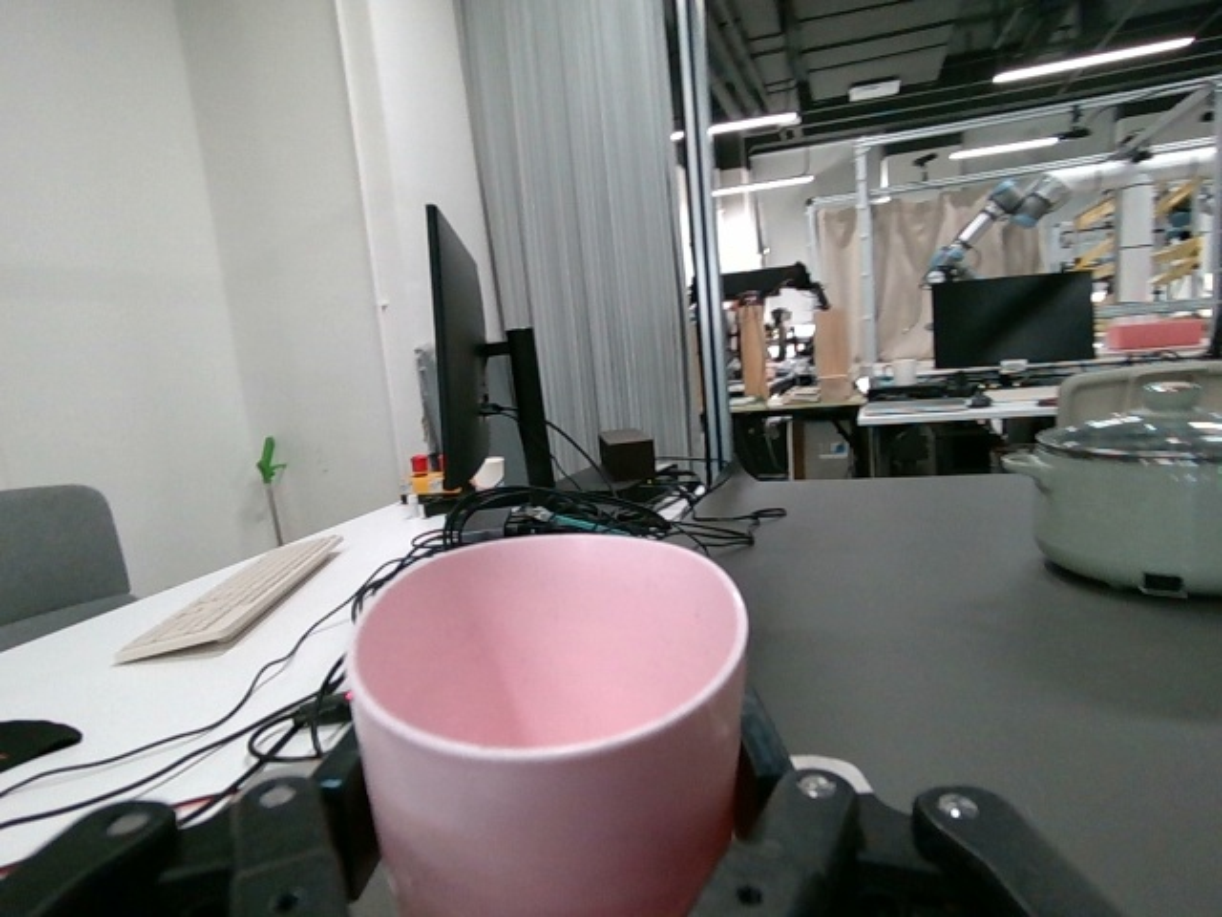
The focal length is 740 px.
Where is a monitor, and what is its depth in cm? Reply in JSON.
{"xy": [1037, 316], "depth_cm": 270.1}
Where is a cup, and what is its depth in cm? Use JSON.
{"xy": [548, 679], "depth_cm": 15.5}
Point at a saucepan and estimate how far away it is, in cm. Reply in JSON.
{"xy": [1127, 482], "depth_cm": 69.6}
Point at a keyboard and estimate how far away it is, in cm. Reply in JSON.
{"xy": [235, 602], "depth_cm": 92.1}
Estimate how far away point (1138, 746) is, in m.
0.473
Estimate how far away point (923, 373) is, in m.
2.787
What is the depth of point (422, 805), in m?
0.099
